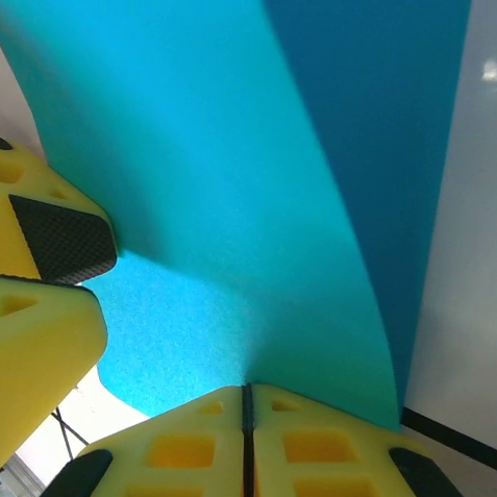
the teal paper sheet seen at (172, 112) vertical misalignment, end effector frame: 6.3 cm up
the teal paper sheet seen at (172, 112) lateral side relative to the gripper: left
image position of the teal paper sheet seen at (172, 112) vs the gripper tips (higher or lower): higher
